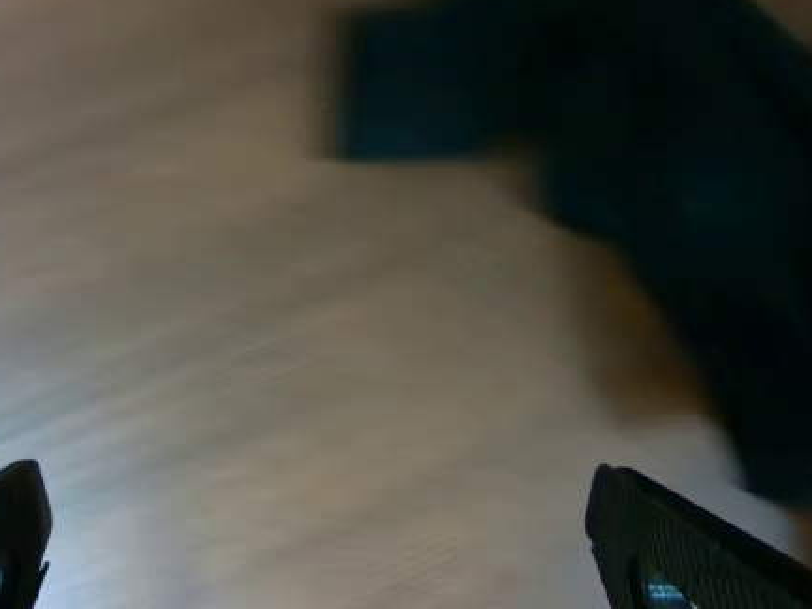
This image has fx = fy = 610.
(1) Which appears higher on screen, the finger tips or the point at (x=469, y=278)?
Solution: the point at (x=469, y=278)
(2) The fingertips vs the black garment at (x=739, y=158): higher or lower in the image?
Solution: lower
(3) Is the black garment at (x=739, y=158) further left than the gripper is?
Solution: no
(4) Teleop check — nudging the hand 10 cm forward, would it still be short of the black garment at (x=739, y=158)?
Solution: yes
